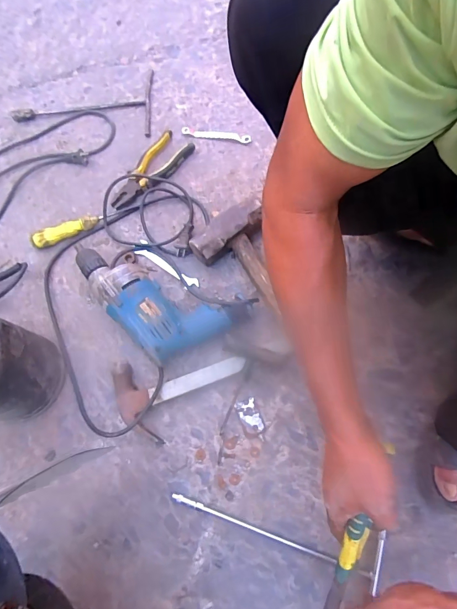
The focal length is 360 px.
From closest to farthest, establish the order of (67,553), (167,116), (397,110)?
(397,110)
(67,553)
(167,116)

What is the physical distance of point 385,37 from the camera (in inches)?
7.37

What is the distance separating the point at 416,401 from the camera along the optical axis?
1.748 ft

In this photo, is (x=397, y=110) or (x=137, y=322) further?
(x=137, y=322)

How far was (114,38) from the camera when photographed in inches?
33.52

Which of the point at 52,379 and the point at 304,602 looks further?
the point at 52,379

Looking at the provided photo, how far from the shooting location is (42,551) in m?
0.53

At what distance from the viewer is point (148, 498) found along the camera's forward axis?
0.53 metres

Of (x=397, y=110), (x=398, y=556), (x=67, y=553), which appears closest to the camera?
(x=397, y=110)

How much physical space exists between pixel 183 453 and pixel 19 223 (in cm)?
53.3

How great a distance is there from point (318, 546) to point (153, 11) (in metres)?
1.16

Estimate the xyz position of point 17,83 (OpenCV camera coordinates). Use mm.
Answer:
(-463, -498, 846)

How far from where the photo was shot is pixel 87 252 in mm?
604

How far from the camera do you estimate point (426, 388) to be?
1.755 ft

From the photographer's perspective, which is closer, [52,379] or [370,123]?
[370,123]

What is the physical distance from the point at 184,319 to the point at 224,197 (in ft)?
0.89

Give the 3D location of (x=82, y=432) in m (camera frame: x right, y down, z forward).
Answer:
(-0.219, 0.198, 0.581)

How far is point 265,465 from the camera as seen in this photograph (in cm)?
53.1

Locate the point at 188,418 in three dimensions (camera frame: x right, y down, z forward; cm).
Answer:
(-5.6, 17.7, 56.6)

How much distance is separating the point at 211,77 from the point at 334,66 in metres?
0.67

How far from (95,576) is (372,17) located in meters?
0.67

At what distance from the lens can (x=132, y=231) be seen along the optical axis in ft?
2.23

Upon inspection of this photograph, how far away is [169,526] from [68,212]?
22.86 inches
